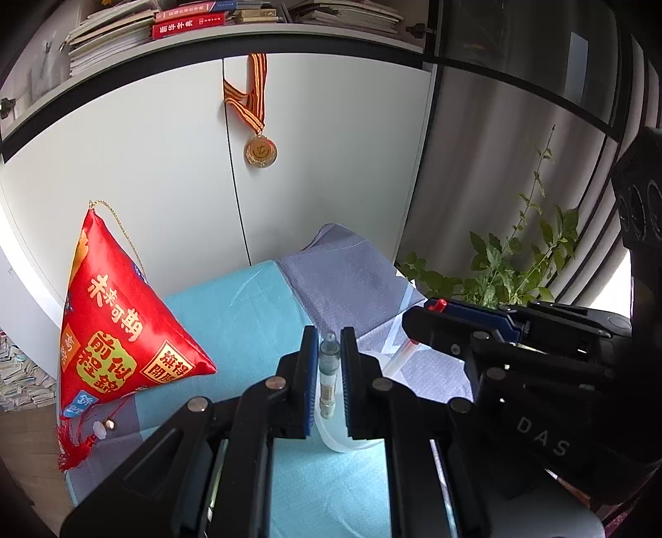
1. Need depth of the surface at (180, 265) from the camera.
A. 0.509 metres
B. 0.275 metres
A
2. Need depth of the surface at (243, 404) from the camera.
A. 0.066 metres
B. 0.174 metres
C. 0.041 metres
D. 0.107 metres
A
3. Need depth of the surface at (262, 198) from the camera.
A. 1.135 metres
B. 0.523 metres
B
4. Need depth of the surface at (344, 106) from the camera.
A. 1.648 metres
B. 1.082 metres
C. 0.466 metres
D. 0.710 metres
C
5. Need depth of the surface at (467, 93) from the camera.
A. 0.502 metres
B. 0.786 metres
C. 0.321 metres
A
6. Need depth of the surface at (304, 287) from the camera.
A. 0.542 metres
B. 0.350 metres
B
